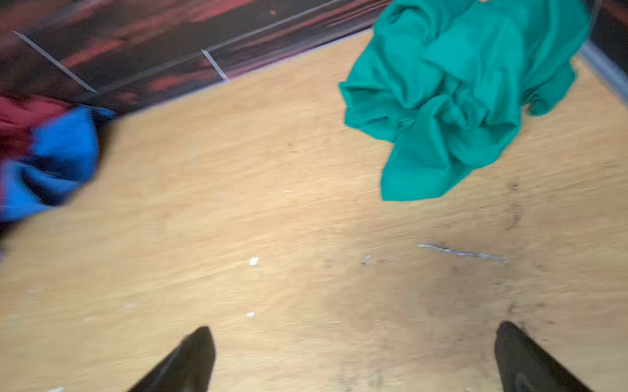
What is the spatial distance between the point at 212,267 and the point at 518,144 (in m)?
0.305

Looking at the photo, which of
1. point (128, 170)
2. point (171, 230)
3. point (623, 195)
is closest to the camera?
point (623, 195)

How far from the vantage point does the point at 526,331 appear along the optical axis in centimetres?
17.7

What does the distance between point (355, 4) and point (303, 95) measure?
0.517ft

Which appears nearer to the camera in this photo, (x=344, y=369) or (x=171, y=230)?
(x=344, y=369)

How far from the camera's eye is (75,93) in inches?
21.00

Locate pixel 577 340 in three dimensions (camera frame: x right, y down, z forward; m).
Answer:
(0.160, 0.082, 0.164)

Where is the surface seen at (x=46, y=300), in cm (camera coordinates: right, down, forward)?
(-29.2, 10.6, 36.2)

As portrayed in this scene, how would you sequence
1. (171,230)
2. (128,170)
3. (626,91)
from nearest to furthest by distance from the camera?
(626,91) → (171,230) → (128,170)

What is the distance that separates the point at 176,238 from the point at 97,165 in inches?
9.72

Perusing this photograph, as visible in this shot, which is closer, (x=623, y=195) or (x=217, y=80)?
(x=623, y=195)

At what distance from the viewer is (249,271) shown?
0.277 metres

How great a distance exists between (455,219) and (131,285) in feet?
1.063

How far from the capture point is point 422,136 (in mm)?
237

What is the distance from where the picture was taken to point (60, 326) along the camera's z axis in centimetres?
33.3

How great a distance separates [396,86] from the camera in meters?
0.262

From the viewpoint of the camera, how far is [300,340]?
23.0cm

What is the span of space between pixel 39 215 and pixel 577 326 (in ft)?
2.058

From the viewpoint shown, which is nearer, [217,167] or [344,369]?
[344,369]

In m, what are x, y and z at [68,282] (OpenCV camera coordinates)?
(-0.272, 0.089, 0.363)

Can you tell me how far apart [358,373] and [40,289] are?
384 millimetres

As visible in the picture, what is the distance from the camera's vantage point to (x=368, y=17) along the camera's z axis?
0.413 meters

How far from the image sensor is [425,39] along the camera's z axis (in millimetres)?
252
